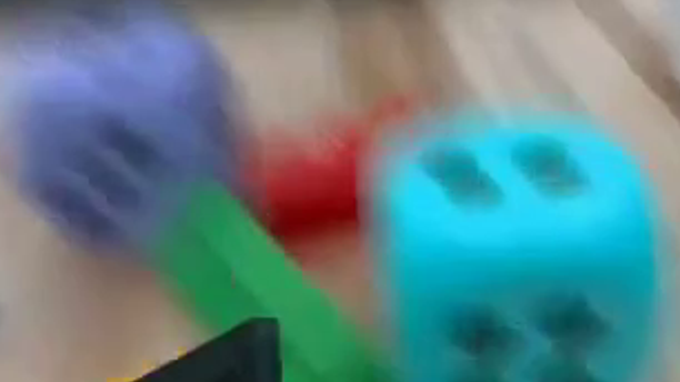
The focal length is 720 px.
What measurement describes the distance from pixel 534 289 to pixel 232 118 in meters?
0.197

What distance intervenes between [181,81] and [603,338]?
0.648 feet

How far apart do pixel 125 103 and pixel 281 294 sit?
102 millimetres

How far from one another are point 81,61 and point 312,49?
205 millimetres

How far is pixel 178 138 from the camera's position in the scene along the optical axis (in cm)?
30.6

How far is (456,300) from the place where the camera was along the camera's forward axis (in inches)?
7.54

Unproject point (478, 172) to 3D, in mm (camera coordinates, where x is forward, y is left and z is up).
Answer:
(211, -41, 6)

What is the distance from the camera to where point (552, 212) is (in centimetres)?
19.1

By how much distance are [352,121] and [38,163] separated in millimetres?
164

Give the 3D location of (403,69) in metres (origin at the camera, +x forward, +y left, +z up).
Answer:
(0.455, -0.040, 0.075)

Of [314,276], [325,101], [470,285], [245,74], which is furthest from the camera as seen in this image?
[245,74]

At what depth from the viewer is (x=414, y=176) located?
212mm

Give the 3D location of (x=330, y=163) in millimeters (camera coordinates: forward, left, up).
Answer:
(320, 3, 12)

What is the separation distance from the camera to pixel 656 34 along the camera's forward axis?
1.503 ft

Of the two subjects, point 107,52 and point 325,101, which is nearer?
point 107,52

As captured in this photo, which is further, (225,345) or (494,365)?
(494,365)

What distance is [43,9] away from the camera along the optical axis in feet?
1.970

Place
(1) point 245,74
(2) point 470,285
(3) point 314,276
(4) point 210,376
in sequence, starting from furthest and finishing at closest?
(1) point 245,74 > (3) point 314,276 > (2) point 470,285 > (4) point 210,376

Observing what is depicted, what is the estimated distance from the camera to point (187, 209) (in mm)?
302

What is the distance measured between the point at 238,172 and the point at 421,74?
15.7 centimetres

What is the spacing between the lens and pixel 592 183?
7.79 inches

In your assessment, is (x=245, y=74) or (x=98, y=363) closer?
(x=98, y=363)

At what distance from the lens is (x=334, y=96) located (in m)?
0.436
